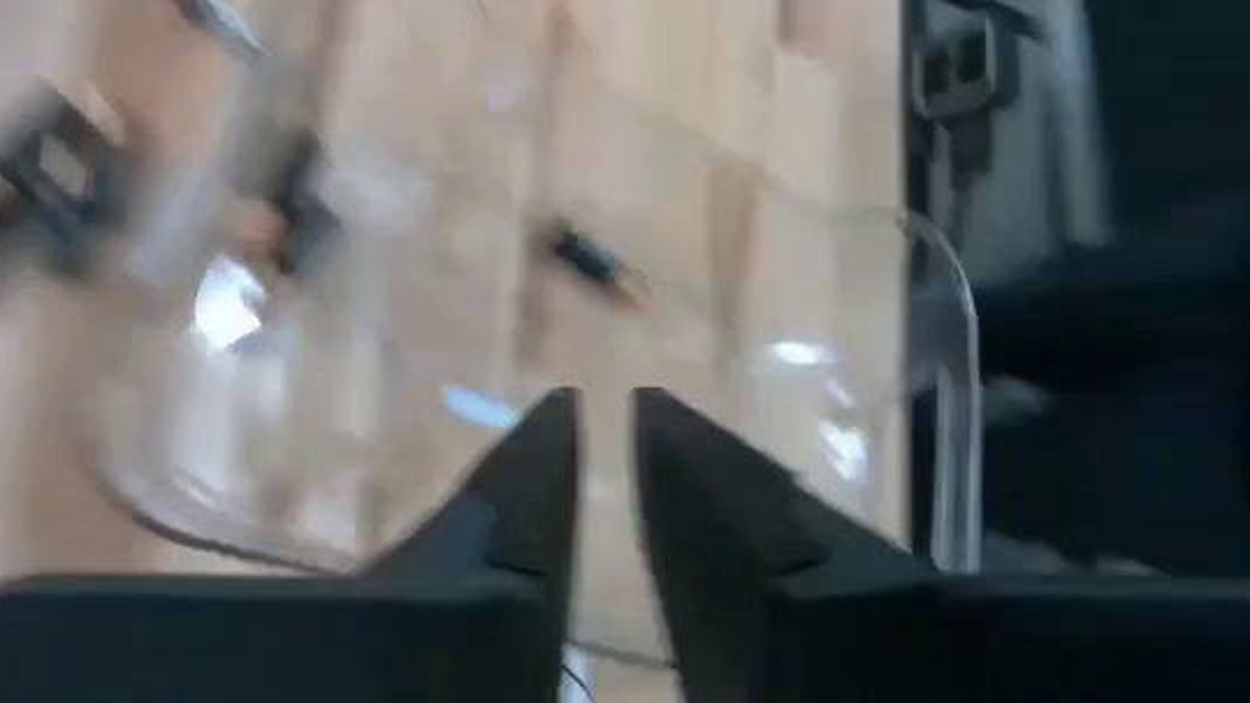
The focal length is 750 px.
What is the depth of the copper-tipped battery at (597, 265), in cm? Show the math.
Physical span ≈ 5.7 cm
Edge pixels: (548, 231), (646, 300)
Span in the image = sqrt((646 - 548)^2 + (300 - 231)^2) = 120 px
Distance from the camera = focal length * physical span / span in the image = 750 * 5.7 / 120 = 35.6 cm
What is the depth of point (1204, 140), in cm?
180.4
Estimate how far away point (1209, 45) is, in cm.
182.9
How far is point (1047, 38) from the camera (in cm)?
217.1
